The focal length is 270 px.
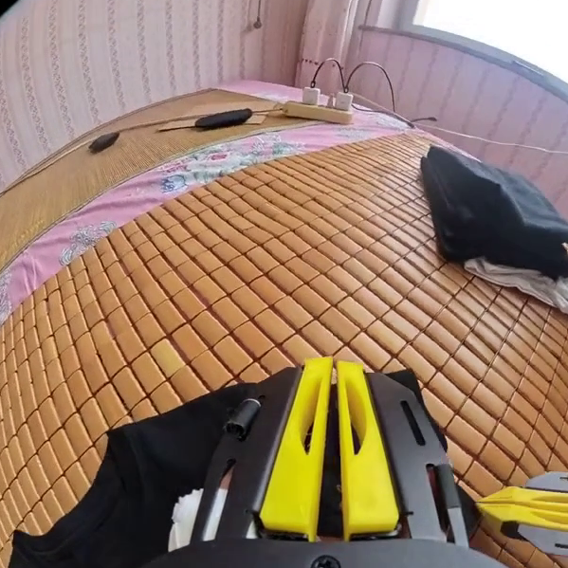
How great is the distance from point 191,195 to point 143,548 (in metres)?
0.456

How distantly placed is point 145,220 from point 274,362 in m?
0.315

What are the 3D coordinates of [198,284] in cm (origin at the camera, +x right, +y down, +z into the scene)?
(-9.5, -0.3, 29.8)

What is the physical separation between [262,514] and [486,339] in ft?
0.995

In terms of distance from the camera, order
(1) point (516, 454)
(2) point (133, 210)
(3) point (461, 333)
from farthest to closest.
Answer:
(2) point (133, 210) → (3) point (461, 333) → (1) point (516, 454)

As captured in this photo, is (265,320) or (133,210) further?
(133,210)

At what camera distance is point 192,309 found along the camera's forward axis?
10.81 inches

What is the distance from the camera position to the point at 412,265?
0.316 metres

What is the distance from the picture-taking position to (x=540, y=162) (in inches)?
31.35

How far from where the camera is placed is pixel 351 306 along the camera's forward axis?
27.3cm

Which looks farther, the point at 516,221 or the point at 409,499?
the point at 516,221

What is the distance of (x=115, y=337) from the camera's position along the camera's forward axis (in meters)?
0.258

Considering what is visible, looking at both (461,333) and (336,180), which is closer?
(461,333)

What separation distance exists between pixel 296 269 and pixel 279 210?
4.77 inches

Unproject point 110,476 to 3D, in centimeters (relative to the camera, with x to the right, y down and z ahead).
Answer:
(-15.9, 14.5, 16.3)

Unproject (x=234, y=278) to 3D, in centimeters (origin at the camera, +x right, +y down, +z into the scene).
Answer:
(-5.5, -0.8, 30.1)

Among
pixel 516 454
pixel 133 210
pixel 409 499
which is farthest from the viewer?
pixel 133 210

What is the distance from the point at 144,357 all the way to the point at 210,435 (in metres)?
0.106

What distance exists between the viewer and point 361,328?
255 mm

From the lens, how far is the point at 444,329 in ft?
0.824

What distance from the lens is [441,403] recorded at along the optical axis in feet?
0.647

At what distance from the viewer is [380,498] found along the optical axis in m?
0.049

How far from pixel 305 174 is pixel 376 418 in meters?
0.460
